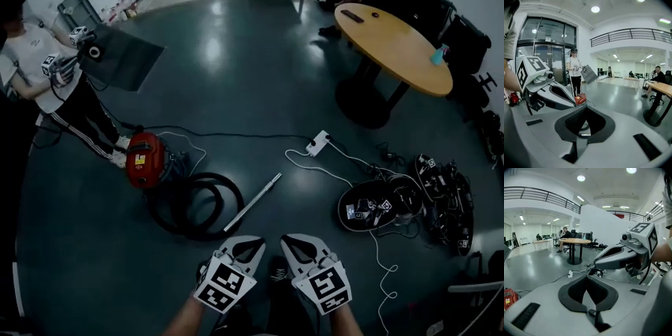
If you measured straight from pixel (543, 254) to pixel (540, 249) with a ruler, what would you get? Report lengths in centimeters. Somewhere around 100 centimetres.
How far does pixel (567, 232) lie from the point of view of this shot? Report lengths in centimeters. The camera is 215 centimetres from pixel (567, 232).
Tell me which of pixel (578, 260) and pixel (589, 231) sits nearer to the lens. Going with pixel (578, 260).
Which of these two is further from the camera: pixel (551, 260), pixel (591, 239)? I think pixel (591, 239).
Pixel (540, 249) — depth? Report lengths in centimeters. Approximately 235 centimetres.
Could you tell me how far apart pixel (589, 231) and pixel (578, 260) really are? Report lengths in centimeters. That's roughly 289 centimetres.
